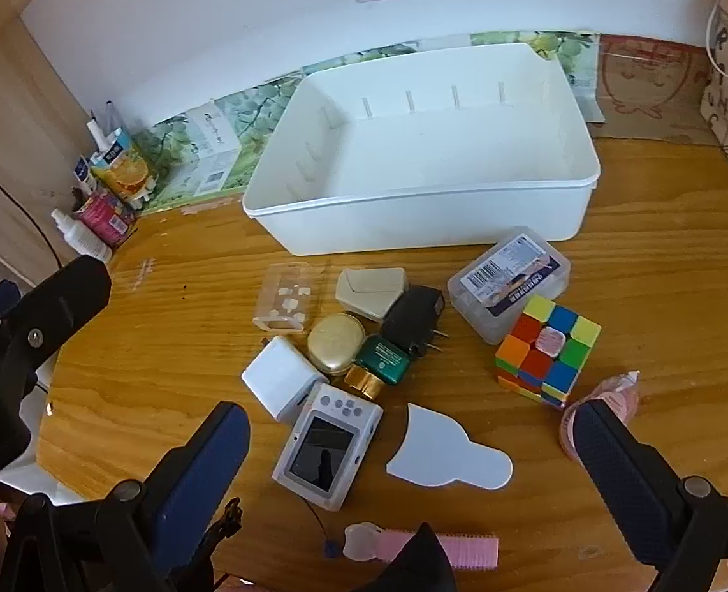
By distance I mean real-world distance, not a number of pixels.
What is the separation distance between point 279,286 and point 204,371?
11.6cm

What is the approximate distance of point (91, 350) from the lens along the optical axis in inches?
18.04

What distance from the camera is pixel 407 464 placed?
0.248m

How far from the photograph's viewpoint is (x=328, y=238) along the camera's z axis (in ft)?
1.165

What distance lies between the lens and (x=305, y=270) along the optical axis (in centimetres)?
38.9

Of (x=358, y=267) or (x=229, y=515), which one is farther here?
(x=358, y=267)

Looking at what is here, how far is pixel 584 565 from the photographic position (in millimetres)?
189

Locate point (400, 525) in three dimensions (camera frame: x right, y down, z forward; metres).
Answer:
(0.022, 0.165, 0.247)

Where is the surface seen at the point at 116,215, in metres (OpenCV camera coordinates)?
(-0.404, -0.126, 0.538)

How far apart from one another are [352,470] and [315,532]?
0.214 ft

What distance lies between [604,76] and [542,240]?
27.4 centimetres

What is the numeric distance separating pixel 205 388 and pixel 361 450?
0.181 meters

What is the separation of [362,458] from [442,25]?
43.8cm

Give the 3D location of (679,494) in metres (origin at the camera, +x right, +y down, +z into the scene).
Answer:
(0.063, 0.042, 0.054)

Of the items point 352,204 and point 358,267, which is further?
point 358,267

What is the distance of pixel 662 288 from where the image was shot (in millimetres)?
260

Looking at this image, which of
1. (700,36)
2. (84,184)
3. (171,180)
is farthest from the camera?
(171,180)

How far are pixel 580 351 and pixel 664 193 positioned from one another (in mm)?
229

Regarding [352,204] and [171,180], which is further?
[171,180]

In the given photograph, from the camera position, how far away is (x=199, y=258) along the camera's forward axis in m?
0.460

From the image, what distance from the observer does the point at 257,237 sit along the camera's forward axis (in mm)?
440

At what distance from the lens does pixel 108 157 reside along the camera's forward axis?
48.7cm

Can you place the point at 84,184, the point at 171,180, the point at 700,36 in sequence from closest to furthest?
the point at 700,36, the point at 84,184, the point at 171,180
